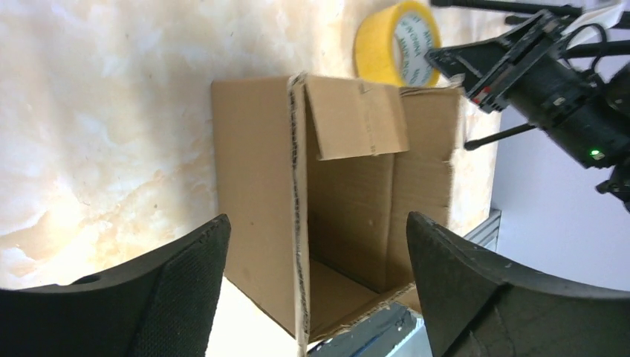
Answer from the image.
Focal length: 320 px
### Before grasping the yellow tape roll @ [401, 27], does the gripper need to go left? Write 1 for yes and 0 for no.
0

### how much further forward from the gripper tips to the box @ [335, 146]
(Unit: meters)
Roughly 0.050 m.

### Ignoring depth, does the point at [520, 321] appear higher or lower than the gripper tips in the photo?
Lower.

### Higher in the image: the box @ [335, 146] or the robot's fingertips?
The box @ [335, 146].

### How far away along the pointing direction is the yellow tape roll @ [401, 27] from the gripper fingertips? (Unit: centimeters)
Roughly 27.0 cm.

